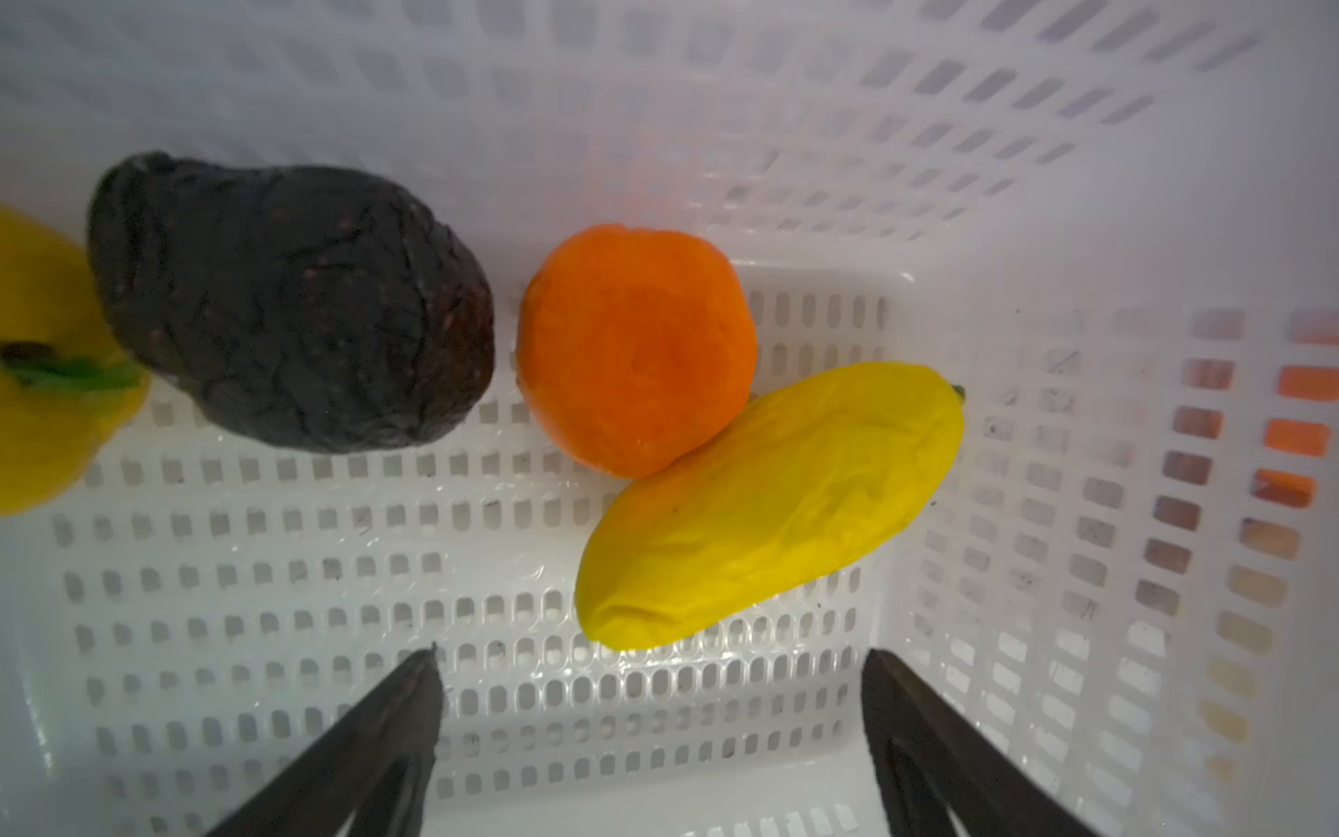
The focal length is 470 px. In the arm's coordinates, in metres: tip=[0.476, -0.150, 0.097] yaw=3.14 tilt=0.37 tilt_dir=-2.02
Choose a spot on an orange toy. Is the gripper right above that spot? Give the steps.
Orange toy: pixel (639, 338)
Where the gripper would land: (634, 608)
Error right in the image ≈ 0.000 m
Error up in the image ≈ 0.064 m
Image right, in the arm's axes = (cos(yaw), sin(yaw)) = (cos(3.14), sin(3.14)) = (-1.000, 0.002)
Image up, in the arm's axes = (-sin(yaw), cos(yaw)) = (-0.002, -1.000)
Move = error right × image right + error up × image up = 0.000 × (-1.000, 0.002) + 0.064 × (-0.002, -1.000) = (0.000, -0.064) m
New position = tip + move = (0.476, -0.150) + (0.000, -0.064) = (0.476, -0.214) m
Distance to move = √(0.000² + (-0.064)²) = 0.064 m
Lined up (within 0.02 m)? 0.064 ≥ 0.02, so no
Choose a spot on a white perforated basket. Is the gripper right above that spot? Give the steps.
White perforated basket: pixel (1020, 193)
Where the gripper would land: (634, 608)
Error right in the image ≈ 0.098 m
Error up in the image ≈ 0.098 m
Image right, in the arm's axes = (cos(yaw), sin(yaw)) = (cos(3.14), sin(3.14)) = (-1.000, 0.002)
Image up, in the arm's axes = (-sin(yaw), cos(yaw)) = (-0.002, -1.000)
Move = error right × image right + error up × image up = 0.098 × (-1.000, 0.002) + 0.098 × (-0.002, -1.000) = (-0.098, -0.098) m
New position = tip + move = (0.476, -0.150) + (-0.098, -0.098) = (0.378, -0.248) m
Distance to move = √((-0.098)² + (-0.098)²) = 0.139 m
Lined up (within 0.02 m)? 0.139 ≥ 0.02, so no
